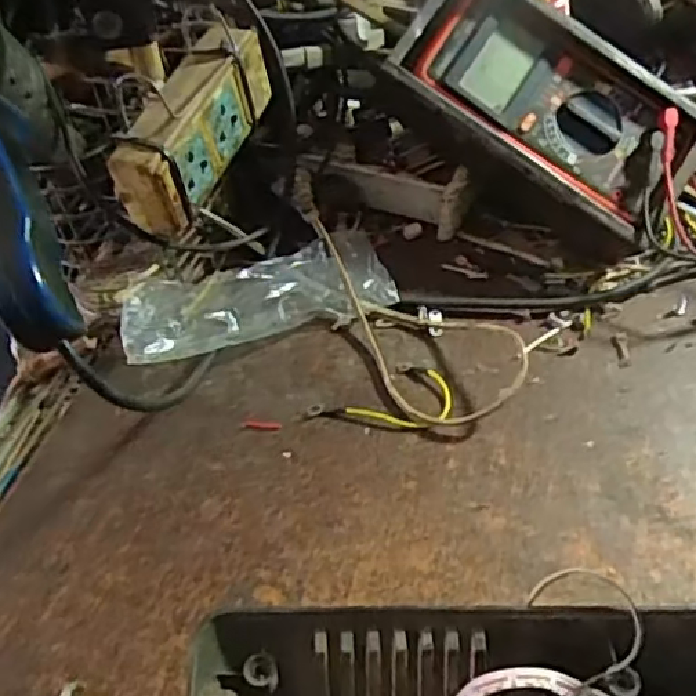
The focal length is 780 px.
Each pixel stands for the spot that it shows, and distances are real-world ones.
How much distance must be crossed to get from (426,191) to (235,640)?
0.320m

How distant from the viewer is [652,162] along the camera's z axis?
1.628ft

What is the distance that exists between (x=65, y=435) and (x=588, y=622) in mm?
300

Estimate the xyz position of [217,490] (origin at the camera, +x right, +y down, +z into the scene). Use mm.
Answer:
(-70, 77, 422)

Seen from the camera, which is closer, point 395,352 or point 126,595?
point 126,595

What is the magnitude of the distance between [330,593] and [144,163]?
23.3cm

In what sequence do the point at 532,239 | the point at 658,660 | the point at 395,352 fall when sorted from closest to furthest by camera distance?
the point at 658,660, the point at 395,352, the point at 532,239

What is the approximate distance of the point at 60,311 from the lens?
0.298 metres

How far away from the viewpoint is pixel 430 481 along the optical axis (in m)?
0.425

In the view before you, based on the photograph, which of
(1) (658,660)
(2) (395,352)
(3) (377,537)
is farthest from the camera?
(2) (395,352)

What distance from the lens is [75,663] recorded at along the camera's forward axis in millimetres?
364

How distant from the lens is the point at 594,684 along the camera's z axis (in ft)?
1.013

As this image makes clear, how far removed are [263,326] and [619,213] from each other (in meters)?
0.232

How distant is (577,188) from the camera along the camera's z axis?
48.4 centimetres

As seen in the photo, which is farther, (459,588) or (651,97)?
(651,97)

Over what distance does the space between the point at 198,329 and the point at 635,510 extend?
0.267m

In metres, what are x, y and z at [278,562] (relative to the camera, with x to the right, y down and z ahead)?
(-0.035, 0.108, 0.396)

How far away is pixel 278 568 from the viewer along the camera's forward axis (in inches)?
15.52

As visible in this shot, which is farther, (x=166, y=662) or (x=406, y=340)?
(x=406, y=340)

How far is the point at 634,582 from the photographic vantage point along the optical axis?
0.387 metres

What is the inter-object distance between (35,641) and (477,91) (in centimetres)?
39.3

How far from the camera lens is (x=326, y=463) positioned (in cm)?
43.5

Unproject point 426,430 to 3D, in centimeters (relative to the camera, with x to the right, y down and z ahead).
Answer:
(4.4, 4.6, 44.3)
